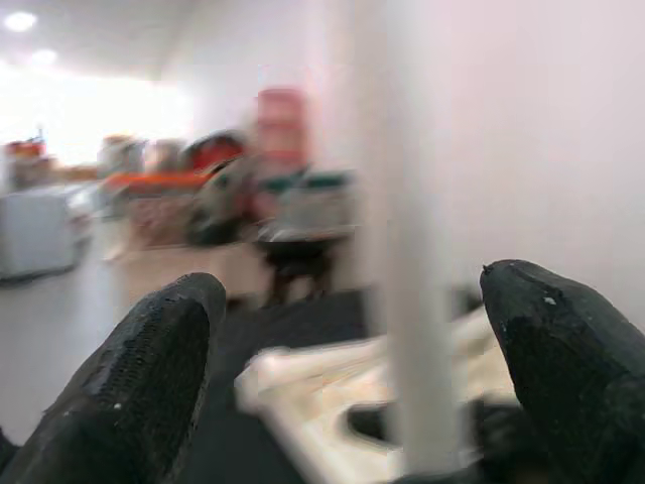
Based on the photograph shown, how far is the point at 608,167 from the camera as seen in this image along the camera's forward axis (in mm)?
795

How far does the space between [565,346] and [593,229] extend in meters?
0.892

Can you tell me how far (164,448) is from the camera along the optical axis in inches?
2.62

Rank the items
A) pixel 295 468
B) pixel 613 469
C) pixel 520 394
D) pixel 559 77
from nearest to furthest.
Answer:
pixel 613 469, pixel 520 394, pixel 295 468, pixel 559 77

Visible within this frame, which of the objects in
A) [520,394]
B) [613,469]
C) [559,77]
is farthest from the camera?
[559,77]

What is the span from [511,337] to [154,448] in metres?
0.069

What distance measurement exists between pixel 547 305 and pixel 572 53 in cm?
96.3

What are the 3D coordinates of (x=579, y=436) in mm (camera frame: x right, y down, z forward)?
(40, 31, 66)

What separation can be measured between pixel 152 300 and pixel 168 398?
19mm

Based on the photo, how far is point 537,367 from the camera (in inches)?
2.98

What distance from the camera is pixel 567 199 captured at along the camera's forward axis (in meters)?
0.848

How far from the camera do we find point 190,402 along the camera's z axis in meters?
0.077

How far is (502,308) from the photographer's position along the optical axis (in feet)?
0.288

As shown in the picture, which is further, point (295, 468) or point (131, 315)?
point (295, 468)

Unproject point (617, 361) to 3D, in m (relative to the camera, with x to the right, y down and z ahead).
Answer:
(0.043, 0.018, 0.061)

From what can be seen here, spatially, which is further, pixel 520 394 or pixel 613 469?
pixel 520 394

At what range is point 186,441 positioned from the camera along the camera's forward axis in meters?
0.075

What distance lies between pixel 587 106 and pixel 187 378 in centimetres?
96.3

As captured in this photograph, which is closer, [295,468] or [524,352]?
[524,352]

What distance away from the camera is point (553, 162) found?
86.5 cm

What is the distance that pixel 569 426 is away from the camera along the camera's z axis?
0.068 m

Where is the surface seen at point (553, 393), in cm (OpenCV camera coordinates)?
(3.9, 2.7, 7.2)

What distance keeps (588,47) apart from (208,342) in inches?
38.89
